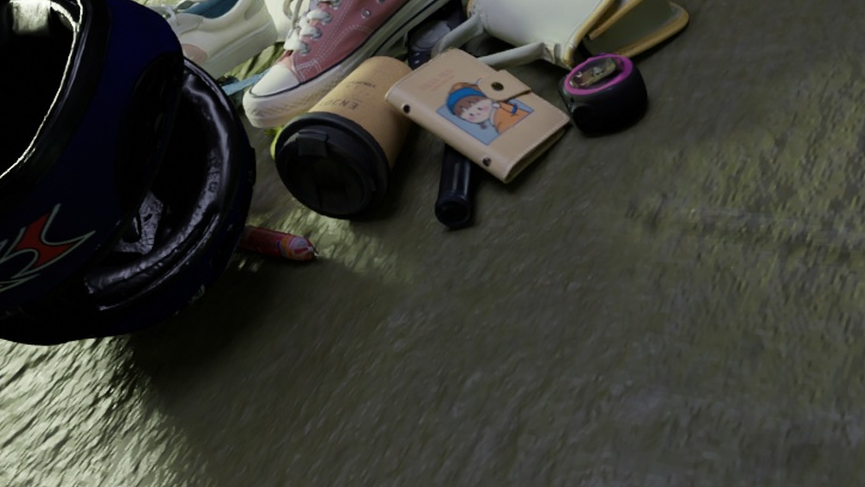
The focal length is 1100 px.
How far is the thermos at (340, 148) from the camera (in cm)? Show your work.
Edge pixels: (362, 63), (361, 218)
True span across the view ≈ 12.1 cm
Span in pixels = √((362 - 361)² + (218 - 63)²) = 155 px
Distance from the camera = focal length · true span / span in pixels = 1100 · 12.1 / 155 = 85.9 cm
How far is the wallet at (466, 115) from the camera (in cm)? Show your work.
Edge pixels: (412, 69), (541, 155)
True span across the view ≈ 11.4 cm
Span in pixels = √((541 - 412)² + (155 - 69)²) = 155 px
Distance from the camera = focal length · true span / span in pixels = 1100 · 11.4 / 155 = 80.9 cm
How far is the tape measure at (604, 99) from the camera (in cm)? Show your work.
Edge pixels: (560, 92), (648, 92)
True span across the view ≈ 6.3 cm
Span in pixels = 648 - 560 = 88 px
Distance from the camera = focal length · true span / span in pixels = 1100 · 6.3 / 88 = 78.8 cm
